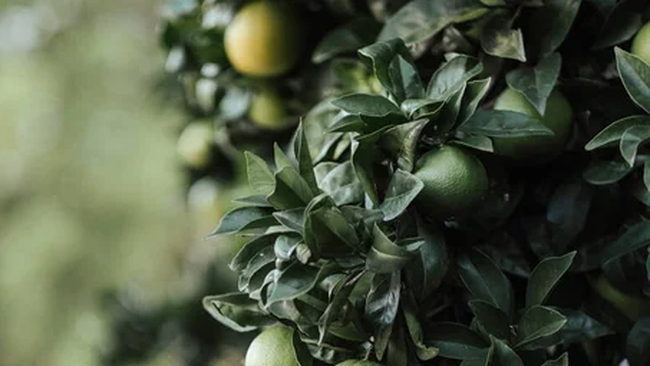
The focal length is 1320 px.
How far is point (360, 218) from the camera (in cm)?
90.1
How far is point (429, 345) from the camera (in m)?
0.94
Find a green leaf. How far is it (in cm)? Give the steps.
Position in the image: (502, 124)
Edge pixels: (462, 124), (553, 132)
Apparent size = √((553 − 462)² + (132 − 124)²) = 91 px
Real size ≈ 6.5 cm
Distance = focal length × real size ÷ apparent size = 1320 × 6.5 ÷ 91 = 94.3 cm
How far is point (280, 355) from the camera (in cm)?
96.0
